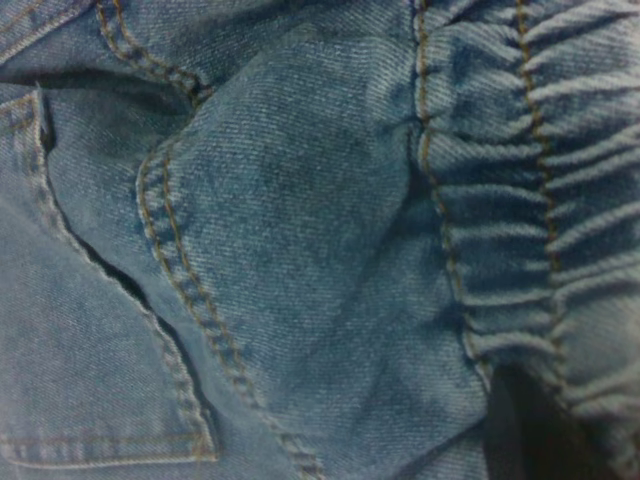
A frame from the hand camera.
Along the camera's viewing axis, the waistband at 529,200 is 111 mm out.
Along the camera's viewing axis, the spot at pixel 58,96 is 156 mm out.
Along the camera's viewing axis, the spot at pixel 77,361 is 205 mm out.
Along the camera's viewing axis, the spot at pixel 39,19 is 164 mm out.
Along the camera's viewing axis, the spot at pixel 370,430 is 136 mm out.
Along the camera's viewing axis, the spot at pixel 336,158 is 123 mm out.
